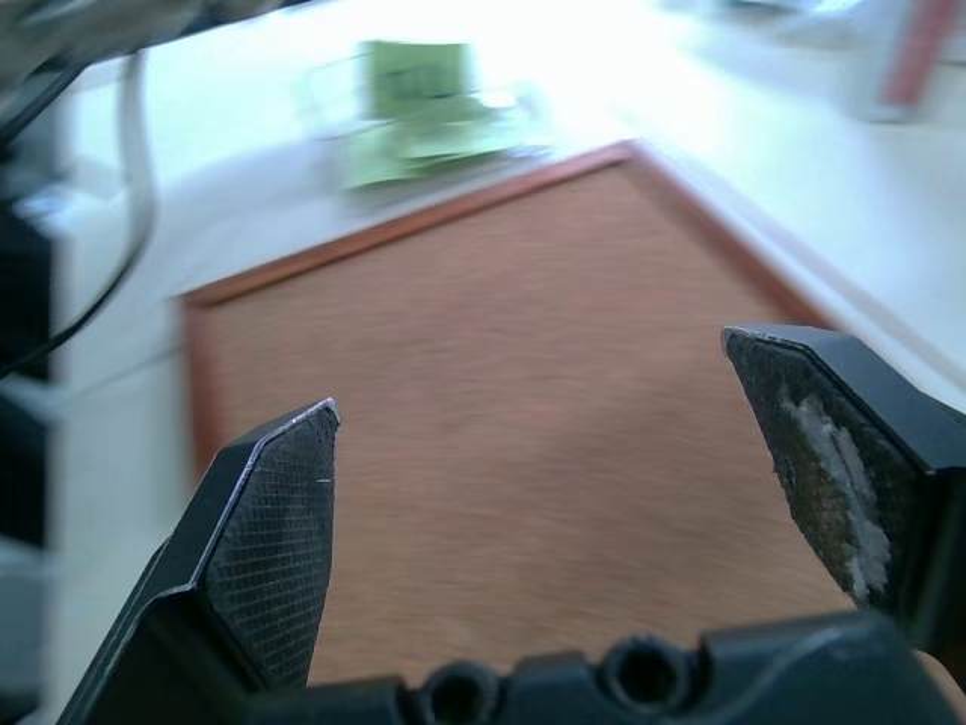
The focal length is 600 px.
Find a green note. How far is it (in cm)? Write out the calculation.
Location: (414, 76)
Endpoints: (368, 80), (468, 77)
Size in pixels = √((468 − 368)² + (80 − 77)²) = 100 px
Physical size ≈ 6.7 cm
Depth = focal length × physical size ÷ size in pixels = 600 × 6.7 ÷ 100 = 40.2 cm
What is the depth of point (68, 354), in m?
0.338
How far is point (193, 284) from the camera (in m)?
0.366
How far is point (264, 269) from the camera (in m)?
0.350
